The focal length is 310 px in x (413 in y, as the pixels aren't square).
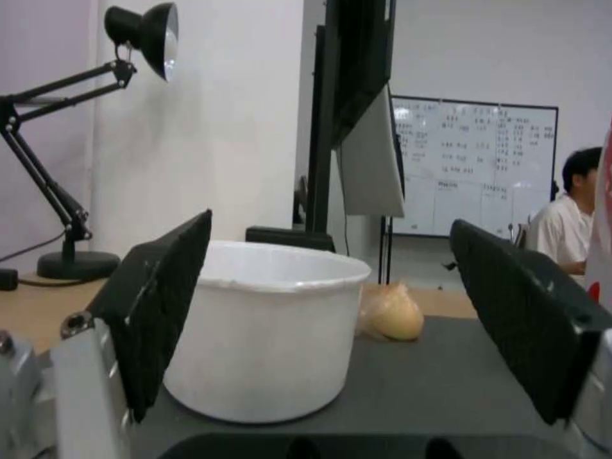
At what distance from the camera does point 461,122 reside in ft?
9.422

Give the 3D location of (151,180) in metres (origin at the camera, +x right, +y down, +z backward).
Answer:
(-0.419, -0.101, -0.836)

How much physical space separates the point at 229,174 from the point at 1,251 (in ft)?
1.940

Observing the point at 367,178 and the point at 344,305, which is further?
the point at 367,178

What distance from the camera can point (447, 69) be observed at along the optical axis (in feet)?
9.531

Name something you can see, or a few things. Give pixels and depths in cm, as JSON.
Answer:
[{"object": "bowl", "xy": [267, 332], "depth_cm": 23.7}]

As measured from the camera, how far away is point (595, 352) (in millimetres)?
75

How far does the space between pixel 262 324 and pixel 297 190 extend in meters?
2.706

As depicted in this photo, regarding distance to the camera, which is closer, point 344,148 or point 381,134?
point 381,134

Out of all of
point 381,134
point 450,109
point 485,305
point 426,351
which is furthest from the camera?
point 450,109

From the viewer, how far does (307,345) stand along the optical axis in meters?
0.250

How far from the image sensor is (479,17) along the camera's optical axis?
9.545ft

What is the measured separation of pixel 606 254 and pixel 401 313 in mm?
249

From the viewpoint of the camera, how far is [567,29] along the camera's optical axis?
2.926 m

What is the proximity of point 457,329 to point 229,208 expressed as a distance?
59.0 cm

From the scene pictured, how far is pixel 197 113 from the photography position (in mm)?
837

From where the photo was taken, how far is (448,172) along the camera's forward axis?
9.489ft

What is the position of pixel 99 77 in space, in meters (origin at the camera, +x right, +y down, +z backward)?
(-0.543, -0.298, -0.807)
